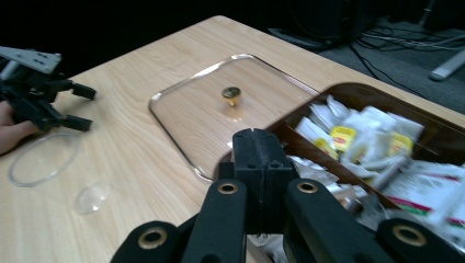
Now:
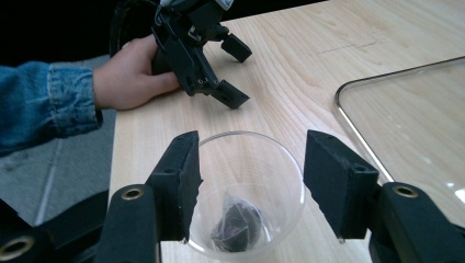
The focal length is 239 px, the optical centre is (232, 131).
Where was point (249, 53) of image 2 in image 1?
[94, 92]
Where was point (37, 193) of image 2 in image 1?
out of view
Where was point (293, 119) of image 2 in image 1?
[124, 125]
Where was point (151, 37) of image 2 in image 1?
[5, 101]
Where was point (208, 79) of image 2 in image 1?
[55, 117]
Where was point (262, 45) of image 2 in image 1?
[108, 84]
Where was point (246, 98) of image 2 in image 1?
[89, 121]
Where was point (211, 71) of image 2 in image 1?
[55, 112]
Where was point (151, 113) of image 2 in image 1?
[25, 152]
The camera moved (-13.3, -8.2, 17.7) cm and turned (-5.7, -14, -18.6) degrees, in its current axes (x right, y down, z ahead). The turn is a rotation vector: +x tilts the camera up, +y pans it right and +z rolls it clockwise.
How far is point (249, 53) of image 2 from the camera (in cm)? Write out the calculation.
Match in image 1: (94, 92)
Lens distortion: small
With the camera's turn undone = (94, 92) rotated by (5.7, 14, 18.6) degrees = (181, 42)
Shift in x = 181 - 249 = -68 px
Pixels from centre = 181 - 232 = -51 px
Depth = (focal length × move right - pixels from centre × move ahead) / shift = (239 × (-13.3) - (-51) × 17.7) / (-68) = (-3178.7 - (-902.7)) / (-68) = -2276 / (-68) = 33.5 cm
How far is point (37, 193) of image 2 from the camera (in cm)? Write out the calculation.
Match in image 1: out of view, so can't triangulate
Estimated depth ≈ 101.5 cm
